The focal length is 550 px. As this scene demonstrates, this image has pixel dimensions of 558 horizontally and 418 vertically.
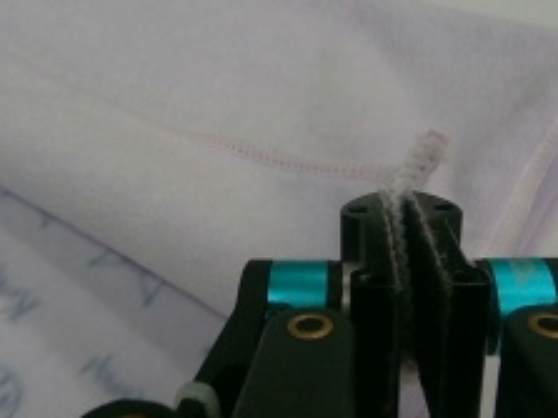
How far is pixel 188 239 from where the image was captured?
0.162m

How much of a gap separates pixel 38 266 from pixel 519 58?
195 mm

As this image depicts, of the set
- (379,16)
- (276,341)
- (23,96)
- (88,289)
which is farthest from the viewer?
(379,16)

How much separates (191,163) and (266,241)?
4.6 centimetres

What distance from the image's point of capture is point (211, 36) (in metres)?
0.270

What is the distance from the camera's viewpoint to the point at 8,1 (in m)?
0.315

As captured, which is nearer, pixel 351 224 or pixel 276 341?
pixel 276 341

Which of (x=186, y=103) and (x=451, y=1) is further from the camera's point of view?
(x=451, y=1)

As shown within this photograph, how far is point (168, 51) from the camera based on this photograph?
26.5cm

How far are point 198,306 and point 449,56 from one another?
144 millimetres

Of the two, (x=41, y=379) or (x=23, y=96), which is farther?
(x=23, y=96)

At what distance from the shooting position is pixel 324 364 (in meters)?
0.062

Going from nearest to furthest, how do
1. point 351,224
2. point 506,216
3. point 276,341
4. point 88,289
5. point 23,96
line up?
point 276,341 < point 351,224 < point 506,216 < point 88,289 < point 23,96

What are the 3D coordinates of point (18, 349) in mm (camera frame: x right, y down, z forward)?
(-75, 41, 167)

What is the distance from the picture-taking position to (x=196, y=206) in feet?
0.556

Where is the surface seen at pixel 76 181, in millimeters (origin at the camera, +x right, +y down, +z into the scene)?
(-65, -9, 185)

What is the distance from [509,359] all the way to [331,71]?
189 mm

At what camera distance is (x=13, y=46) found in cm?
28.3

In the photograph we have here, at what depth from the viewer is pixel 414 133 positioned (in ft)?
0.650

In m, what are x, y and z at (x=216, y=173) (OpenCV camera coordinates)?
(-0.020, -0.011, 0.181)

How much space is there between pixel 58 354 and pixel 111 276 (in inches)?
1.10

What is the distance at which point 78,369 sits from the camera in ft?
0.526

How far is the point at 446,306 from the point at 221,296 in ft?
0.296
